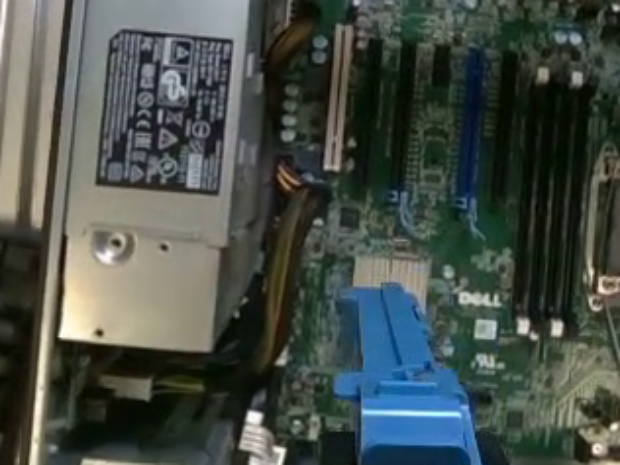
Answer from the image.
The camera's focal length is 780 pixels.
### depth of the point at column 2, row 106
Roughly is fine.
19 inches

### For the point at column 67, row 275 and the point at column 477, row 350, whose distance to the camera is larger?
The point at column 477, row 350

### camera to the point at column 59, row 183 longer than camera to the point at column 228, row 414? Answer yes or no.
No

